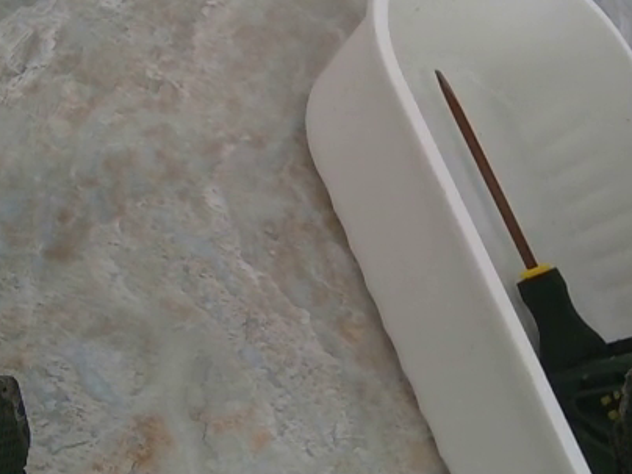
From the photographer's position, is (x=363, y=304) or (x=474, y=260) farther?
(x=363, y=304)

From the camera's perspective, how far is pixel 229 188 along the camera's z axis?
213 millimetres

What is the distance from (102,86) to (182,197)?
0.149 feet

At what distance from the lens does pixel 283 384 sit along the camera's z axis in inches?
7.84

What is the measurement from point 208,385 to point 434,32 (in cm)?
17.6

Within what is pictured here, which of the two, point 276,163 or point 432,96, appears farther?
point 432,96

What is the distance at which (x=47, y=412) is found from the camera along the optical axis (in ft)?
0.525

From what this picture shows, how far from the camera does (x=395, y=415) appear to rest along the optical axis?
21.8cm

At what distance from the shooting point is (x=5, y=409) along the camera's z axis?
9.1cm

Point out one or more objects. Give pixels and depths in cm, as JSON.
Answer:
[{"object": "bin", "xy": [440, 335], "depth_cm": 19.3}, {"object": "screwdriver", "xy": [537, 277], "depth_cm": 25.4}]

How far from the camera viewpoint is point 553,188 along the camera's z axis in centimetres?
30.8

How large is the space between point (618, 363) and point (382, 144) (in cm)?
11.9

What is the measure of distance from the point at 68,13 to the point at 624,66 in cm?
23.6

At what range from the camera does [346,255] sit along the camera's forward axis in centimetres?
23.1

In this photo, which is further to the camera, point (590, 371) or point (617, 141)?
point (617, 141)

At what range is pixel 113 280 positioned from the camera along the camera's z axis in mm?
181

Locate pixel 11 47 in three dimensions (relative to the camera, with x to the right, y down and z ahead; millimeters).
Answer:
(-96, -59, 187)

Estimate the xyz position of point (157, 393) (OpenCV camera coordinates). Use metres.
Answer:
(-0.045, 0.044, 0.177)
